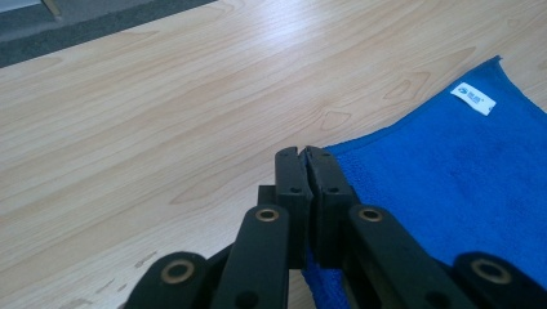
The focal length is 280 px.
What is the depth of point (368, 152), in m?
0.22
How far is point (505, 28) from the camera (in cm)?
30.6
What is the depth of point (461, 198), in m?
0.20
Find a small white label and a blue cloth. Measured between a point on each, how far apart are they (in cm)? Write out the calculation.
Small white label: at (472, 99), depth ≈ 24.7 cm
Blue cloth: at (450, 187), depth ≈ 20.6 cm
Difference across the image ≈ 8.6 cm
Depth difference = 24.7 − 20.6 = 4.1 cm
Straight-line distance = √(difference across the image² + depth difference²) = √(8.6² + 4.1²) = 9.5 cm
